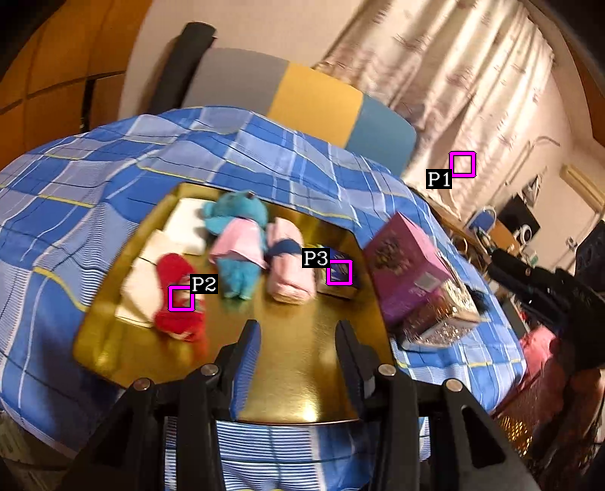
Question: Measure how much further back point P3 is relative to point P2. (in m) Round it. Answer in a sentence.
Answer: Point P3 sits 0.13 meters further back.

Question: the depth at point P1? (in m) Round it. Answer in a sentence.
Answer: It's about 1.20 meters away.

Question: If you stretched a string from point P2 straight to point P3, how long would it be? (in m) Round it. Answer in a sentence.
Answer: It's about 0.20 meters.

